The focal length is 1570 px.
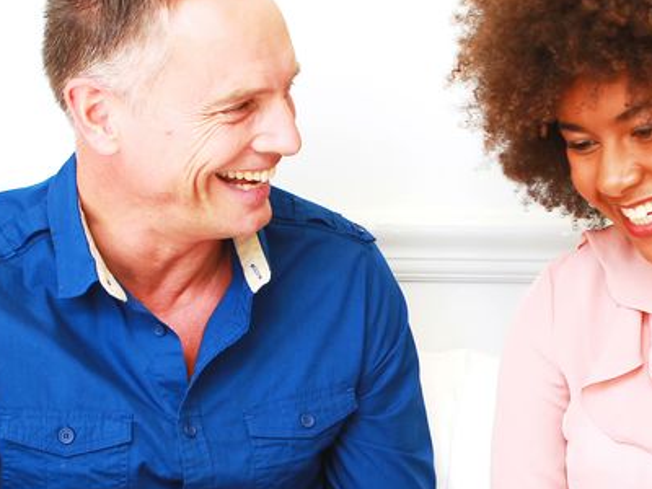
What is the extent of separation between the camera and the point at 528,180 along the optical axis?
1.68 metres

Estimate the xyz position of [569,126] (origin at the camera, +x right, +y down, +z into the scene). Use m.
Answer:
(0.24, -0.12, 1.53)

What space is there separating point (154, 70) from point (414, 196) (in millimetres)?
618

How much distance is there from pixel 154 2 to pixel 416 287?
69 cm

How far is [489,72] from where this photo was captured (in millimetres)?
1559

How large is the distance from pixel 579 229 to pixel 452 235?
0.59 feet

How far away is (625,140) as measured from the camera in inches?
58.6

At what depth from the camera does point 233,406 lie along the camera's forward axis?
5.54ft

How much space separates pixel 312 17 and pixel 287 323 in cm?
58

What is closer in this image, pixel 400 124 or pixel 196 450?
pixel 196 450

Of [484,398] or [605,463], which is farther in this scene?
[484,398]

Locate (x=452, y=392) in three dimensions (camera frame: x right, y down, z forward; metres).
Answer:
(0.15, 0.18, 1.90)

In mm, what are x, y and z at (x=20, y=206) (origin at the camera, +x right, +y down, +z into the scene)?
(-328, -41, 1736)

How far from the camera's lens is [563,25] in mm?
1472

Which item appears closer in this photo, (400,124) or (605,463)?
(605,463)

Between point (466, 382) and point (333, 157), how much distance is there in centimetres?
43

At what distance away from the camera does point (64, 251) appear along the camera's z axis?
1667mm

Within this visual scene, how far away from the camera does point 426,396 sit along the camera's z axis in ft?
6.24

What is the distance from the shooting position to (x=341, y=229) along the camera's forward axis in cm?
184

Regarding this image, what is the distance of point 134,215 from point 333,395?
0.96ft

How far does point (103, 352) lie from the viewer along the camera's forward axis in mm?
1681
